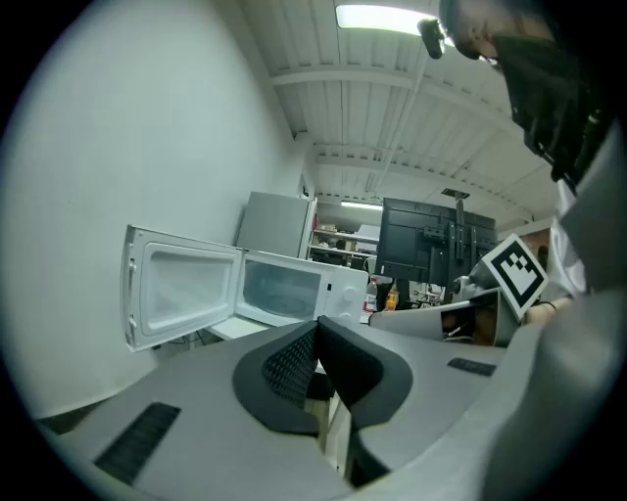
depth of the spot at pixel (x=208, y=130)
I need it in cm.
Approximately 64 centimetres.
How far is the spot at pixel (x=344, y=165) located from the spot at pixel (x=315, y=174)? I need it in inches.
Close to 21 inches.
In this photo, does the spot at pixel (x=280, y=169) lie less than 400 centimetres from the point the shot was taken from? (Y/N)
Y.
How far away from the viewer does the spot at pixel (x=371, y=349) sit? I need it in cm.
6 centimetres from the camera.
